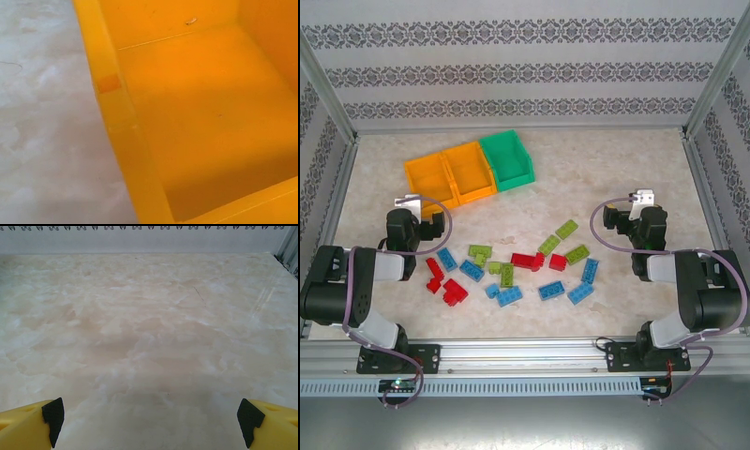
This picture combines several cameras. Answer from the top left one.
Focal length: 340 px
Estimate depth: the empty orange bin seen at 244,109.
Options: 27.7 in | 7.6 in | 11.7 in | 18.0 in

7.6 in

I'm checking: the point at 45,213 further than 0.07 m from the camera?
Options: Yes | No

Yes

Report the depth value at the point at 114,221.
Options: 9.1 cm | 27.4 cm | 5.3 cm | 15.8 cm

15.8 cm

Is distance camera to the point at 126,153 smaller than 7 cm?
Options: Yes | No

No

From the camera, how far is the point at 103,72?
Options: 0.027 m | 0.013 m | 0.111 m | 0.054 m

0.111 m

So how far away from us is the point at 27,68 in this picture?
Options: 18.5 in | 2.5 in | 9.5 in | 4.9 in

9.5 in

